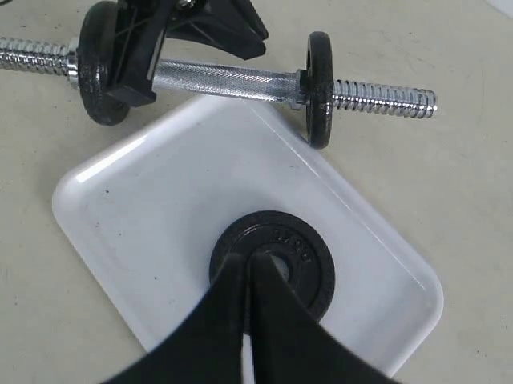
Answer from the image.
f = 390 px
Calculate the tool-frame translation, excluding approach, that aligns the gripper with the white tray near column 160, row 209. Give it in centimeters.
left: 7.0 cm, down: 5.9 cm
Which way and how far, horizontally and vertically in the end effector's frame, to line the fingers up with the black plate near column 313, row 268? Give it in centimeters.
right: 4.5 cm, down: 9.4 cm
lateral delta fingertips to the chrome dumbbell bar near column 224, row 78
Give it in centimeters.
left: 2.0 cm
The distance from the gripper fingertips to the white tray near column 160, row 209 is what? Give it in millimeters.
about 200 mm
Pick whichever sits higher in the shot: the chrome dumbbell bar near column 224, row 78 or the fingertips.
the chrome dumbbell bar near column 224, row 78
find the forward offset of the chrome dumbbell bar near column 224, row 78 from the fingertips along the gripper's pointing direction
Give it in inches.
about 8.0 in
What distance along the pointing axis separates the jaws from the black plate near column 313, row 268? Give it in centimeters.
about 14.7 cm
